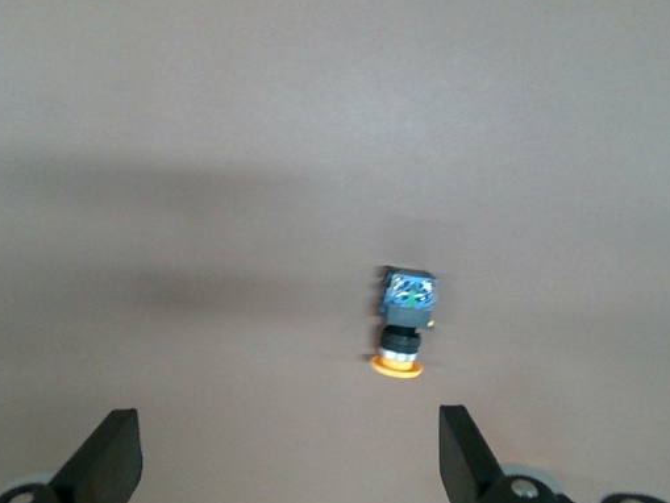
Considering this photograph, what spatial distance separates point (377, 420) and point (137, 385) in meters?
0.189

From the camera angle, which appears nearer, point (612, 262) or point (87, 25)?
point (87, 25)

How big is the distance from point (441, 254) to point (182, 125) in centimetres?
21.1

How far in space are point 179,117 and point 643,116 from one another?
33.8 cm

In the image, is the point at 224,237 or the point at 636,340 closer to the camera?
the point at 224,237

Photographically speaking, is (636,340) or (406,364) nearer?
(406,364)

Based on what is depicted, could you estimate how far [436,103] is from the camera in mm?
362

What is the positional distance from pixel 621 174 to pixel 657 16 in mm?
114

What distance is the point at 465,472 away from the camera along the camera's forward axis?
123 mm

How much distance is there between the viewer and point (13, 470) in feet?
1.307

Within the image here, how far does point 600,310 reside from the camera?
405 mm

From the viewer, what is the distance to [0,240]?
14.18 inches

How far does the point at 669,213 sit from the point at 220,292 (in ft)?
1.139

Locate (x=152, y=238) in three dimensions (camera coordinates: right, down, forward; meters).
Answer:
(-0.133, -0.009, 0.368)

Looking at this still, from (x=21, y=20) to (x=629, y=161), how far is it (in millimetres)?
444

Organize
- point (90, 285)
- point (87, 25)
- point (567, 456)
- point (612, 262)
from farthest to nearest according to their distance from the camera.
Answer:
point (567, 456), point (612, 262), point (90, 285), point (87, 25)

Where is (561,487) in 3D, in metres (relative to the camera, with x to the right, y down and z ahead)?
(0.190, 0.198, 0.437)

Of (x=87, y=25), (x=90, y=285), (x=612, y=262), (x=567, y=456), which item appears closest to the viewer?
(x=87, y=25)

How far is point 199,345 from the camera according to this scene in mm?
388

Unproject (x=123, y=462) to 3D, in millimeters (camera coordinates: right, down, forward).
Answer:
(-57, 57, 138)

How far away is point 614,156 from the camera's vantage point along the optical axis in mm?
380

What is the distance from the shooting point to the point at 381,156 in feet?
1.205

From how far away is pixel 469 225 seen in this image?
0.383 meters
